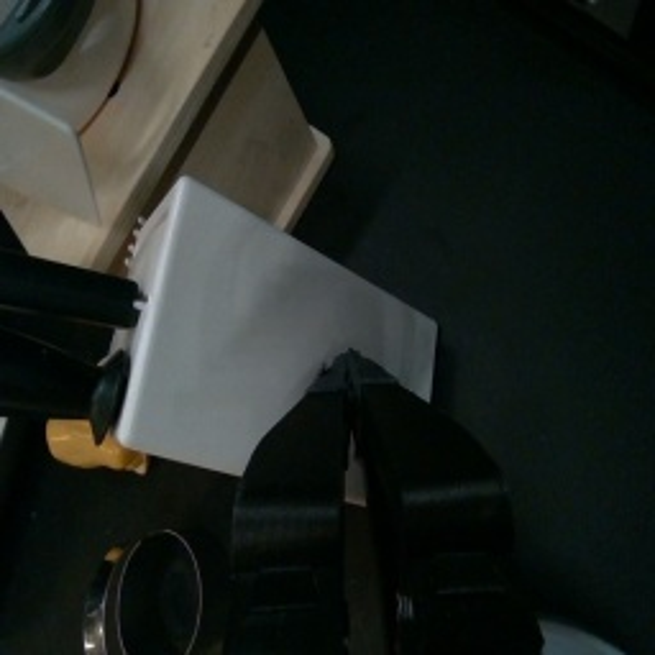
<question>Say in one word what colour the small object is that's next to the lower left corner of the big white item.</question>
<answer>Yellow</answer>
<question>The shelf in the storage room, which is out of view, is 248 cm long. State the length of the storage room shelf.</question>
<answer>The storage room shelf is 248 cm long.</answer>
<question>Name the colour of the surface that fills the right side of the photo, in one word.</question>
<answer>Black</answer>
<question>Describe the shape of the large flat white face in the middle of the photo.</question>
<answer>A tapered four-sided shape</answer>
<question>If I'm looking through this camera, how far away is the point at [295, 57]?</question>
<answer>31.0 cm</answer>
